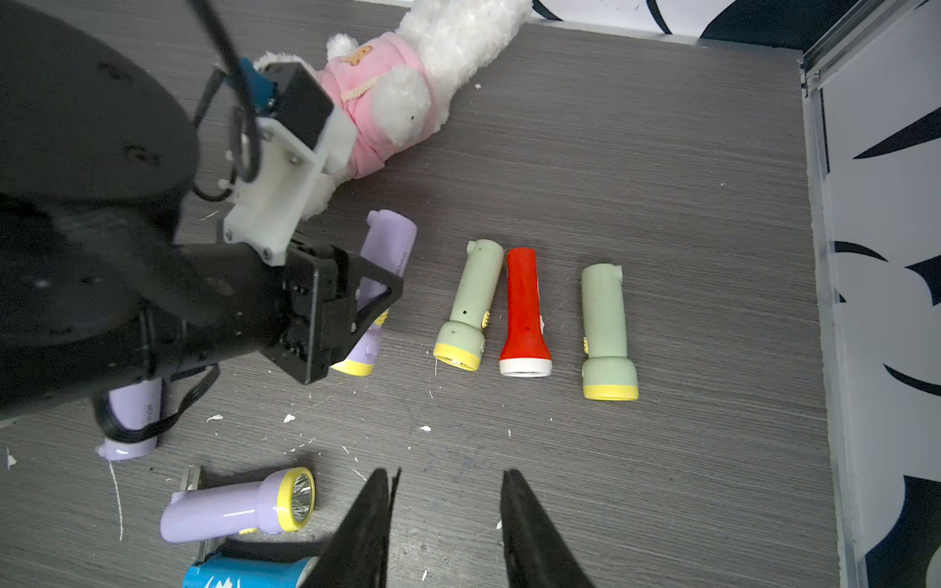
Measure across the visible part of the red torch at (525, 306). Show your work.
True size ≈ 11.4 cm
Opposite edges: (525, 248), (525, 377)
Apparent size = 377 - 248 = 129 px
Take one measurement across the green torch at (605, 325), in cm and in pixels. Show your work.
True size ≈ 11.8 cm
Opposite edges: (601, 263), (611, 400)
Apparent size = √((611 - 601)² + (400 - 263)²) = 137 px
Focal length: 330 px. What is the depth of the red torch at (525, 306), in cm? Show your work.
Distance from the camera = focal length · true size / apparent size = 330 · 11.4 / 129 = 29.2 cm
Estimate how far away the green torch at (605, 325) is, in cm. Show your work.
Distance from the camera = focal length · true size / apparent size = 330 · 11.8 / 137 = 28.4 cm
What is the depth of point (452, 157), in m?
0.392
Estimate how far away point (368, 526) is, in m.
0.072
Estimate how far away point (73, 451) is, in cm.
33.0
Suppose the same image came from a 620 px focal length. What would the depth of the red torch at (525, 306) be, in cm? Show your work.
Distance from the camera = focal length · true size / apparent size = 620 · 11.4 / 129 = 54.8 cm
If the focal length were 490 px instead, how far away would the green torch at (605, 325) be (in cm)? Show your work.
Distance from the camera = focal length · true size / apparent size = 490 · 11.8 / 137 = 42.2 cm
